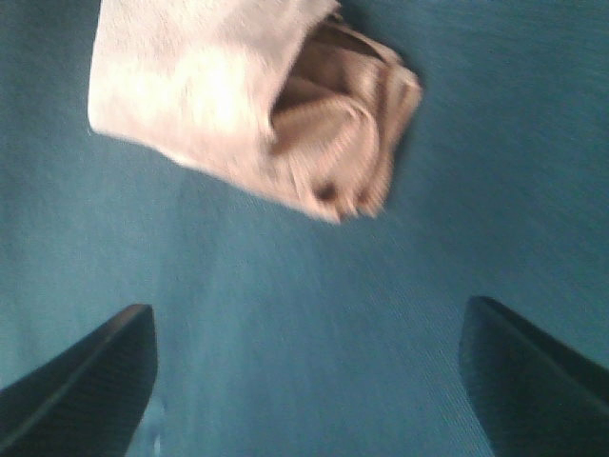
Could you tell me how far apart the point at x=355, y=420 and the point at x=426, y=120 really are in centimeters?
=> From the point at x=355, y=420 to the point at x=426, y=120 it is 17.9 cm.
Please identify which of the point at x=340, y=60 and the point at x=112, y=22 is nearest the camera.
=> For the point at x=340, y=60 versus the point at x=112, y=22, closer to the camera is the point at x=340, y=60.
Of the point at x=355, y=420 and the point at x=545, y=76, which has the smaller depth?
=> In the depth comparison of the point at x=355, y=420 and the point at x=545, y=76, the closer one is the point at x=545, y=76.
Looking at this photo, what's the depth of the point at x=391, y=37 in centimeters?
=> The camera is separated from the point at x=391, y=37 by 24.9 cm.
